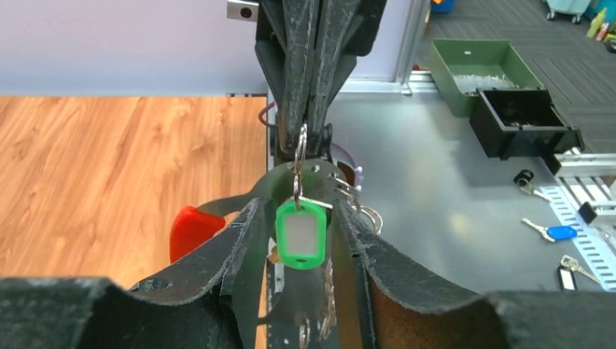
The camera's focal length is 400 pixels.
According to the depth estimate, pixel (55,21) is 75 centimetres from the camera.
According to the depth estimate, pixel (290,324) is 50 centimetres from the camera.
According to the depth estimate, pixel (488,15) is 321 centimetres from the camera.
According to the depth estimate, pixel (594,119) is 229 centimetres from the camera.
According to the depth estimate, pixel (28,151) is 68 centimetres from the camera.
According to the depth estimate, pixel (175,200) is 63 centimetres from the camera.
